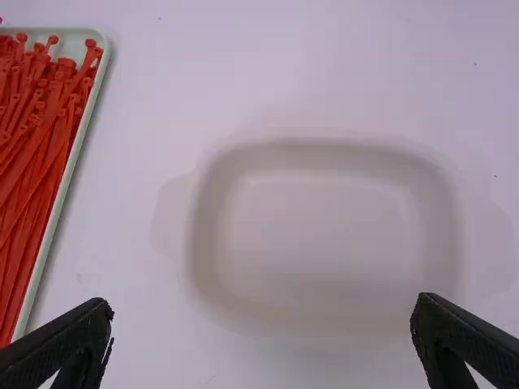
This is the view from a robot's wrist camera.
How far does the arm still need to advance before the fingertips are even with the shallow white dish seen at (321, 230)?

14.6 cm

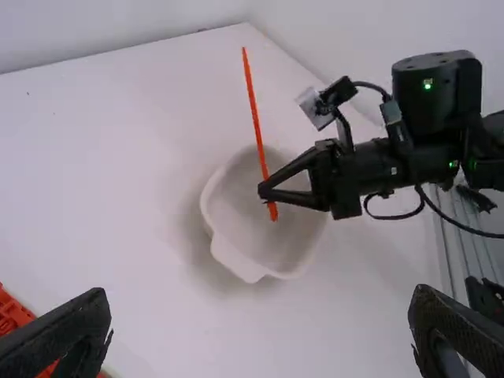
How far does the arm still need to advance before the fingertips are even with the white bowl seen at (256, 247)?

22.8 cm

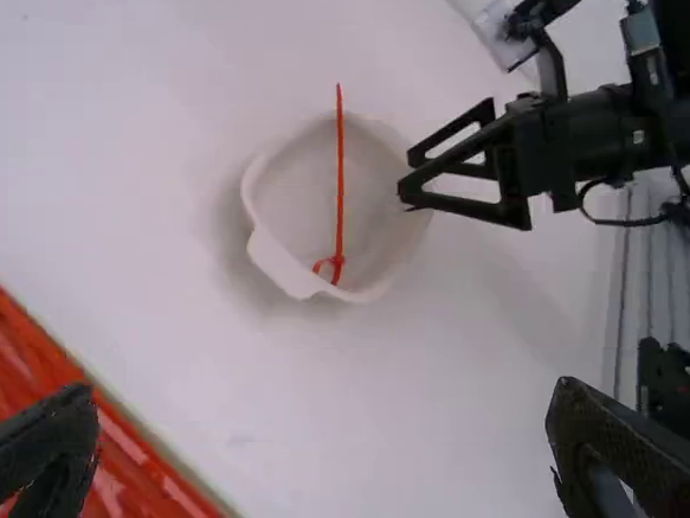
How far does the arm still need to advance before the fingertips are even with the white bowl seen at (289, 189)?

31.8 cm

